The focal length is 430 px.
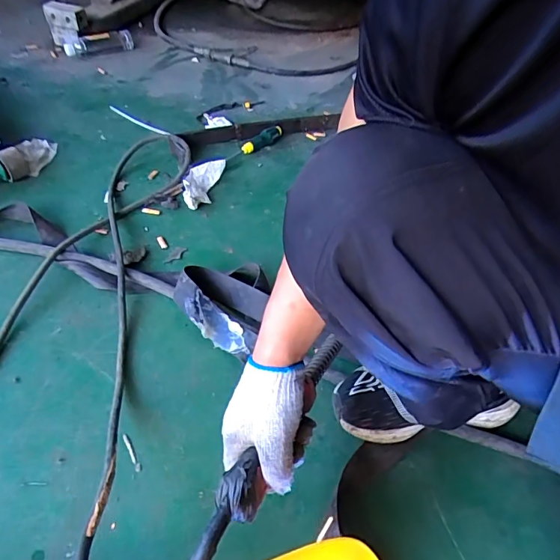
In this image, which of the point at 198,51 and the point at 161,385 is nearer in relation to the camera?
the point at 161,385

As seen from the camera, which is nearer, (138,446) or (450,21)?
(450,21)

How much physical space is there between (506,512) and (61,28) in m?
1.67

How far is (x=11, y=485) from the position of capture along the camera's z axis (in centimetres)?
53.2

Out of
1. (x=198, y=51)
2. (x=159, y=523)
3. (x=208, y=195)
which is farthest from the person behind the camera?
(x=198, y=51)

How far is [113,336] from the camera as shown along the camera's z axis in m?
0.68

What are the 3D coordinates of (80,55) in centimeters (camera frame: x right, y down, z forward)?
(-61.7, -69.6, 133.0)

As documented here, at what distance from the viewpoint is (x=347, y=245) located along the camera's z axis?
0.861ft

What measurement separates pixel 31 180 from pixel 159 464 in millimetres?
690

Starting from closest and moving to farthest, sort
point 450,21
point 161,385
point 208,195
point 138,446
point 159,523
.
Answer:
point 450,21 → point 159,523 → point 138,446 → point 161,385 → point 208,195

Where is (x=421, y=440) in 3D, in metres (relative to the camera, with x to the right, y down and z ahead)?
(0.197, 0.223, 0.597)

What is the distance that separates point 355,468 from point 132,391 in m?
0.33

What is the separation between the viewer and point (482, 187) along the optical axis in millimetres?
273

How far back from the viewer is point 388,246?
253 mm

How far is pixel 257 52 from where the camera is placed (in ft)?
4.64

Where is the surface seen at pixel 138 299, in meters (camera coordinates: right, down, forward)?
(-0.240, 0.034, 0.732)

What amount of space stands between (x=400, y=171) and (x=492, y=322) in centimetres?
13.1

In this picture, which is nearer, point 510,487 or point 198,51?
point 510,487

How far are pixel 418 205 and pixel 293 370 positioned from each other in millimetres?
244

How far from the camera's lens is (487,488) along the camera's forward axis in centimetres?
57.0

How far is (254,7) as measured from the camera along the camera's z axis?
65.68 inches

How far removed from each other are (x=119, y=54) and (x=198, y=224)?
2.797 ft

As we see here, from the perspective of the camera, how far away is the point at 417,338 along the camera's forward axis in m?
0.29
